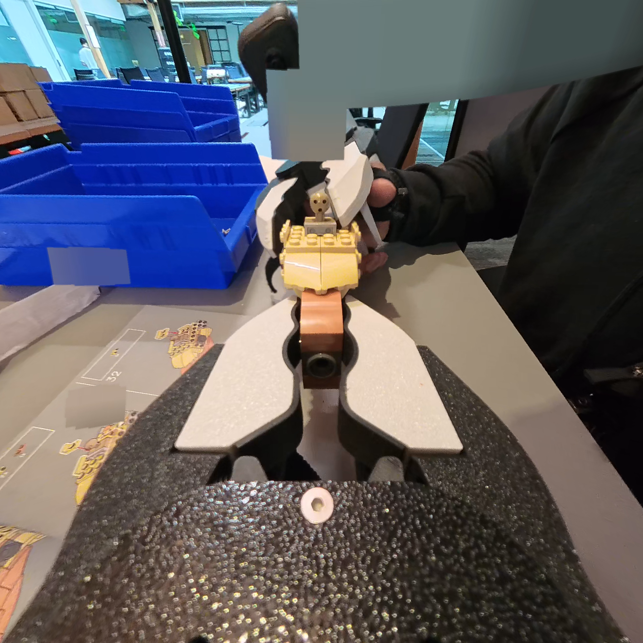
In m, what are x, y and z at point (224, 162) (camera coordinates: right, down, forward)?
(-0.137, -0.226, 0.384)

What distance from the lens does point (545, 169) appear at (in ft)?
0.82

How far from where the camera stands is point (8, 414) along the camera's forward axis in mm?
191

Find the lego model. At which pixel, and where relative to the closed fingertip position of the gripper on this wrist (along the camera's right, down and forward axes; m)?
[320,264], offset (0.000, -0.013, -0.028)

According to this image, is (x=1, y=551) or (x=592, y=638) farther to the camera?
(x=1, y=551)

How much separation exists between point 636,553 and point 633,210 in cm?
19.7

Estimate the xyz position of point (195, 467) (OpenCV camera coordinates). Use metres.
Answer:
(-0.027, 0.032, 0.058)

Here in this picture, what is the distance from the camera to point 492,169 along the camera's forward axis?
32.2 centimetres

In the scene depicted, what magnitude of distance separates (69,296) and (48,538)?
0.717 ft

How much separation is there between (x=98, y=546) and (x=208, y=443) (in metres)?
0.02

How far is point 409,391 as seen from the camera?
7.6cm

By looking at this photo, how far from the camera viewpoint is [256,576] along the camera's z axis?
41mm

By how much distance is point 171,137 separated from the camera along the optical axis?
0.51m

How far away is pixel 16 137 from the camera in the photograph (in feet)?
4.71

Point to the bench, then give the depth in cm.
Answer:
[452, 330], 24.9 cm

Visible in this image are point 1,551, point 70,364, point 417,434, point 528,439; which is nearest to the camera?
point 417,434

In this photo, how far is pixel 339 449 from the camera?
0.568 ft

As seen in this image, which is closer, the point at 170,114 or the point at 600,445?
the point at 600,445

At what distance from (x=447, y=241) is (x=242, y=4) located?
23.938 ft
